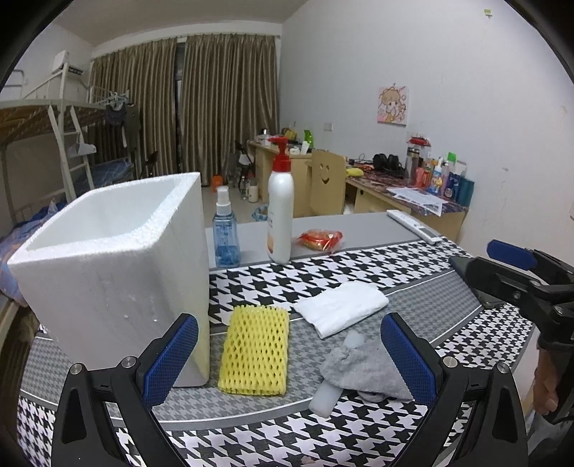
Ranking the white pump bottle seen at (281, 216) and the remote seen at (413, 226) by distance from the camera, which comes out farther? the remote
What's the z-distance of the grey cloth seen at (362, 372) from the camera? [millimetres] about 176 mm
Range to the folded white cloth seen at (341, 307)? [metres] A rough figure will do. about 0.27 m
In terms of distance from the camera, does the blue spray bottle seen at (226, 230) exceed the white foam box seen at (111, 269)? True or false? true
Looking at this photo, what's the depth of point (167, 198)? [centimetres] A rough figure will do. about 16 cm
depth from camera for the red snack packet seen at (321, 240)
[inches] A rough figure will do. about 16 in
